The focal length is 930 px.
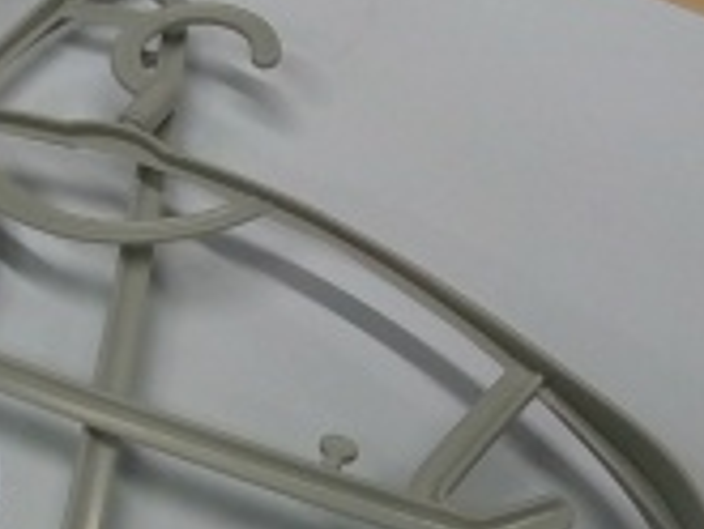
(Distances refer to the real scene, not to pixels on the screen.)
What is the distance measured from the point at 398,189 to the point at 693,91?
13.6 cm

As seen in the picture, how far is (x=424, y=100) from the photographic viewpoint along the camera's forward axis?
374 mm

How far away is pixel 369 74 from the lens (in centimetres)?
38.5

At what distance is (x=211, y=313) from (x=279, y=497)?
7.0 centimetres

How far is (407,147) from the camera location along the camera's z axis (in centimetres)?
35.4

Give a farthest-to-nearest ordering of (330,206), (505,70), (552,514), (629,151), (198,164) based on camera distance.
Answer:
(505,70), (629,151), (330,206), (198,164), (552,514)

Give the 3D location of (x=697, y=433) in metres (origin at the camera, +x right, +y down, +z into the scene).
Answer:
(0.098, 0.048, 0.268)

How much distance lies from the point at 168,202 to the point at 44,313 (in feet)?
0.200

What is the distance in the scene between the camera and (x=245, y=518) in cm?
24.4

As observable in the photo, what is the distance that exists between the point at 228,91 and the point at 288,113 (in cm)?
2.9

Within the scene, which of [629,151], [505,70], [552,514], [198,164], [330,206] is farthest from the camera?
[505,70]

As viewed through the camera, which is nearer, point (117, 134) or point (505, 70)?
point (117, 134)

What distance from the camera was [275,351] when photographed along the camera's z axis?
0.283 metres

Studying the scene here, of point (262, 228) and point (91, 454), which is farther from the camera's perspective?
point (262, 228)

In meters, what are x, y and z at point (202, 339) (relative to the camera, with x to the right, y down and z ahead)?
(-0.047, 0.023, 0.286)

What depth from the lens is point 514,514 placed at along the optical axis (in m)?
0.226

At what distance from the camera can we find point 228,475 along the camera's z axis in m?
0.238

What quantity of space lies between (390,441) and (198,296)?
8.1 cm

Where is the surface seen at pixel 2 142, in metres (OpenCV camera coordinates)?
(-0.134, -0.046, 0.349)

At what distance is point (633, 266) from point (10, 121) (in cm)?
22.1

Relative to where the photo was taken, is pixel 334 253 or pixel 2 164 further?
pixel 2 164

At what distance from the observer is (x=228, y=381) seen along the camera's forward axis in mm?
275

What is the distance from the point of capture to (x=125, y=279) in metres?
0.287
